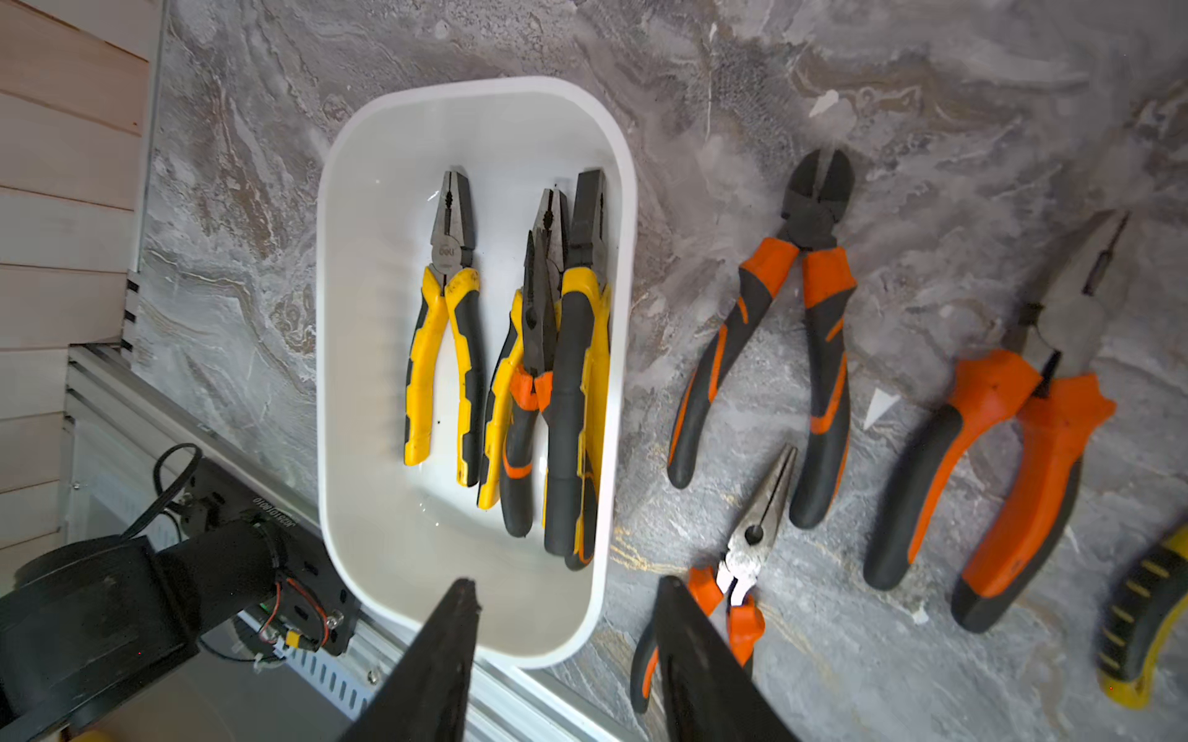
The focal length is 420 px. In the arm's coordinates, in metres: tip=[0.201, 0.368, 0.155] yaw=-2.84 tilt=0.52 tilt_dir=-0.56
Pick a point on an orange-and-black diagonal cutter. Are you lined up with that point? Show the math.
Orange-and-black diagonal cutter: pixel (814, 207)
Spot straight below the gripper: (666, 445)
Gap right in the image ≈ 0.065 m
Gap up in the image ≈ 0.109 m
Image right, in the arm's axes = (cos(yaw), sin(yaw)) = (cos(-2.84), sin(-2.84)) = (-0.955, -0.297)
Image up, in the arm's axes = (-sin(yaw), cos(yaw)) = (0.297, -0.955)
Move = gap right · image right + gap up · image up = 0.065 · (-0.955, -0.297) + 0.109 · (0.297, -0.955) = (-0.030, -0.123) m
New position = tip + move = (0.201, 0.368) + (-0.030, -0.123) = (0.171, 0.245) m
Distance to move = √((-0.030)² + (-0.123)²) = 0.127 m
Lined up (within 0.02 m)? 0.127 ≥ 0.02, so no
